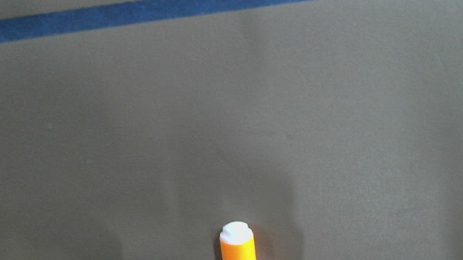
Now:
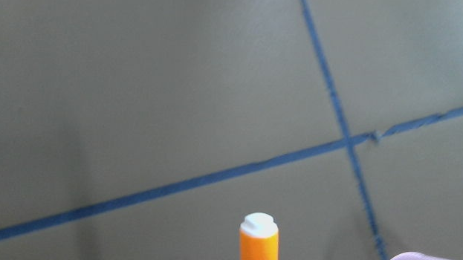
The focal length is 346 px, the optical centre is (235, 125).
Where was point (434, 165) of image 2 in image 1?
out of view
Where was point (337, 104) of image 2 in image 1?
out of view
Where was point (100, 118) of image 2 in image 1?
out of view
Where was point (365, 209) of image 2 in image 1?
out of view
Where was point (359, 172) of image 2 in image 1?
out of view
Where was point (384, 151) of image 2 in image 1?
out of view
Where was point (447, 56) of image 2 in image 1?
out of view
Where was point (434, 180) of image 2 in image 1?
out of view
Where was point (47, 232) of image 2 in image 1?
[19, 53]
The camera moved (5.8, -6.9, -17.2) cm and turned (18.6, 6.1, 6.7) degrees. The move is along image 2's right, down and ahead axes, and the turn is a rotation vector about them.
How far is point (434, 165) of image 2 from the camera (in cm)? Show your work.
Same point in image 1: out of view, so can't triangulate
Depth ≈ 39.9 cm
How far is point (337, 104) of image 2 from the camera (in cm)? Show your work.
Same point in image 1: out of view, so can't triangulate
Depth ≈ 39.5 cm
